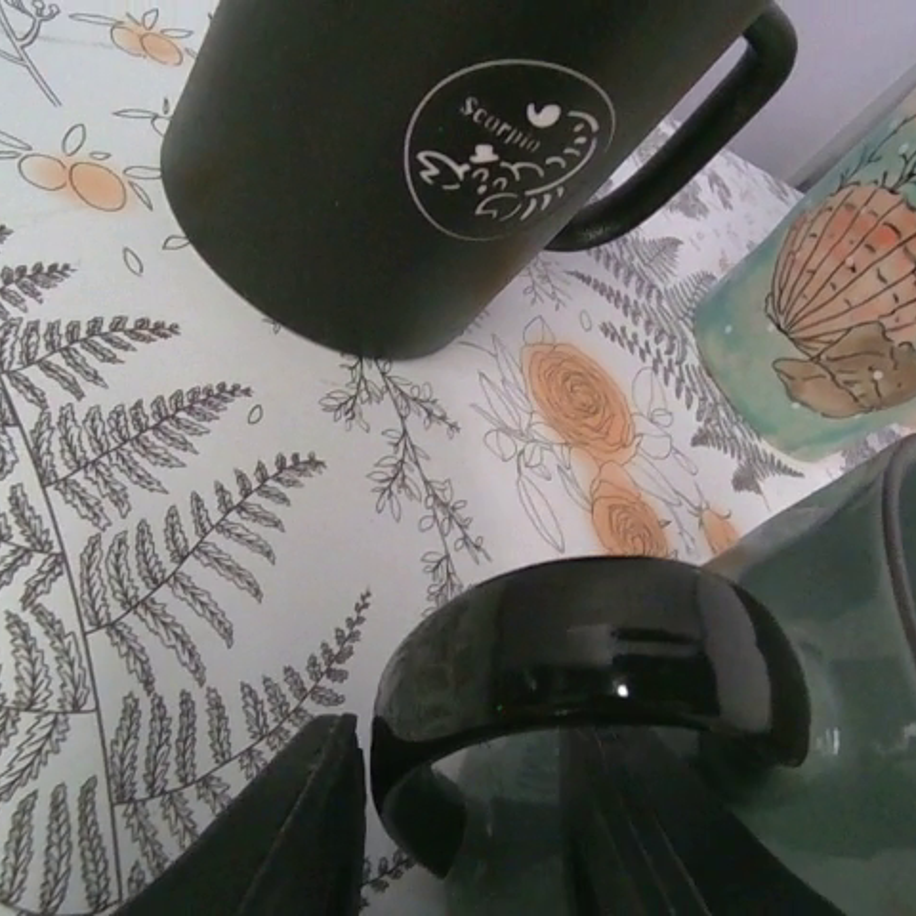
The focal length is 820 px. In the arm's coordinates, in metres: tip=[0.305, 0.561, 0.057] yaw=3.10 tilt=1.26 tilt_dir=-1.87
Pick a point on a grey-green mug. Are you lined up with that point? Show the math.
Grey-green mug: pixel (878, 716)
Going straight down, the gripper lands at: (479, 756)
Error right in the picture ≈ 0.016 m
Error up in the picture ≈ -0.005 m (measured in the arm's xy plane; from this camera angle, the point appears above the landing spot)
Picture right, in the arm's axes = (cos(yaw), sin(yaw)) = (cos(3.10), sin(3.10)) = (-0.999, 0.042)
Picture up, in the arm's axes = (-sin(yaw), cos(yaw)) = (-0.042, -0.999)
Move = error right * picture right + error up * picture up = 0.016 * (-0.999, 0.042) + (-0.005) * (-0.042, -0.999) = (-0.016, 0.006) m
New position = tip + move = (0.305, 0.561) + (-0.016, 0.006) = (0.289, 0.567) m
Length of the move = sqrt((-0.016)^2 + 0.006^2) = 0.017 m
Lined up (within 0.02 m)? 0.017 < 0.02, so yes
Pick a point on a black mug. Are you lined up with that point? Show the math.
Black mug: pixel (401, 132)
Going straight down, the gripper lands at: (479, 756)
Error right in the picture ≈ -0.027 m
Error up in the picture ≈ 0.096 m
Picture right, in the arm's axes = (cos(yaw), sin(yaw)) = (cos(3.10), sin(3.10)) = (-0.999, 0.042)
Picture up, in the arm's axes = (-sin(yaw), cos(yaw)) = (-0.042, -0.999)
Move = error right * picture right + error up * picture up = -0.027 * (-0.999, 0.042) + 0.096 * (-0.042, -0.999) = (0.023, -0.097) m
New position = tip + move = (0.305, 0.561) + (0.023, -0.097) = (0.328, 0.464) m
Length of the move = sqrt(0.023^2 + (-0.097)^2) = 0.100 m
Lined up (within 0.02 m)? 0.100 >= 0.02, so no
